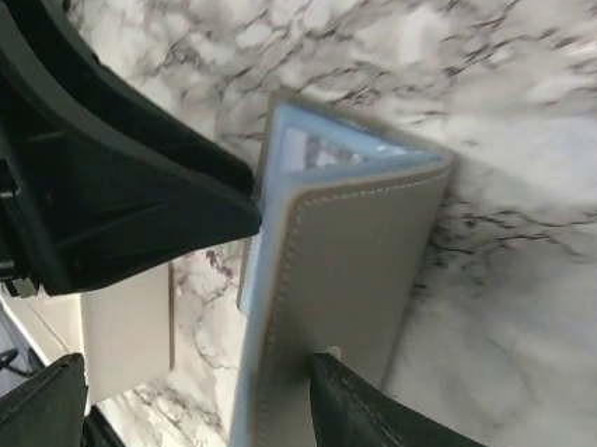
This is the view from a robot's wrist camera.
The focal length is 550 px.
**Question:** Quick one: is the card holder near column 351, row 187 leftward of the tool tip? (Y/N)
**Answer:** N

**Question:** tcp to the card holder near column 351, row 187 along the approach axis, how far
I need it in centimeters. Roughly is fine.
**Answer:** 2 centimeters

